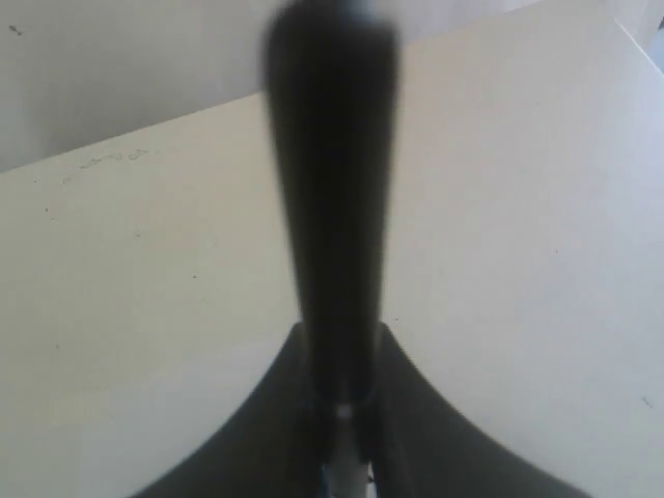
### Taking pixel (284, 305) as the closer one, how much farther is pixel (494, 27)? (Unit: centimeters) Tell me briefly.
The difference in camera distance, pixel (494, 27) minus pixel (284, 305), is 9.6 cm.

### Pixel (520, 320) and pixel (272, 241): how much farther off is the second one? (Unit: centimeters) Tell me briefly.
The depth gap between pixel (520, 320) and the farther pixel (272, 241) is 8.1 cm.

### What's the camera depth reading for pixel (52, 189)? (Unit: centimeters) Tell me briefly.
Pixel (52, 189) appears at a camera distance of 49.3 cm.

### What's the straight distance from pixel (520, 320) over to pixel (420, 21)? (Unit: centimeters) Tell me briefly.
The segment joining pixel (520, 320) and pixel (420, 21) has a length of 35.8 cm.

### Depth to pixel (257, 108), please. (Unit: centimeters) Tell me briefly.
Pixel (257, 108) appears at a camera distance of 47.9 cm.

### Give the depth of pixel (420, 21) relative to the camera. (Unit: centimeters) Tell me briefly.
From where the picture was taken, pixel (420, 21) is about 54.2 cm away.

